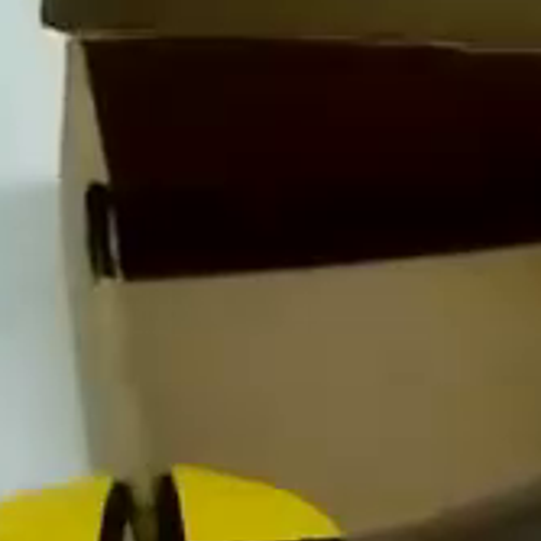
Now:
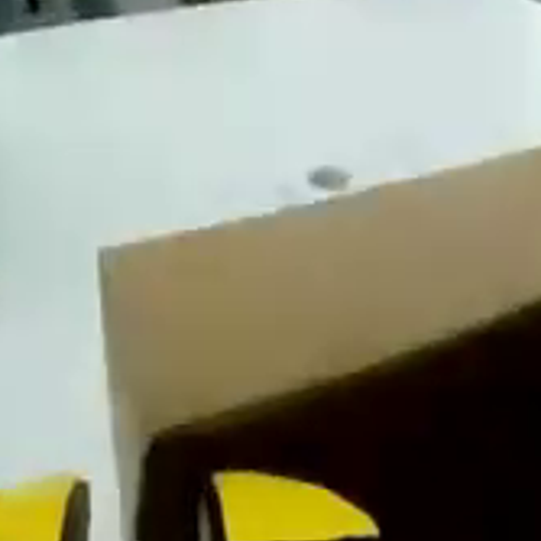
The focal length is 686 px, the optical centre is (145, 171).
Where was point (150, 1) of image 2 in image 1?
out of view
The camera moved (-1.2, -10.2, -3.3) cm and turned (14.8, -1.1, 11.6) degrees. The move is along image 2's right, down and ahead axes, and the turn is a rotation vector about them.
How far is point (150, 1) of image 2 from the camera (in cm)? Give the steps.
Match in image 1: out of view, so can't triangulate
Depth by eye ≈ 317.4 cm
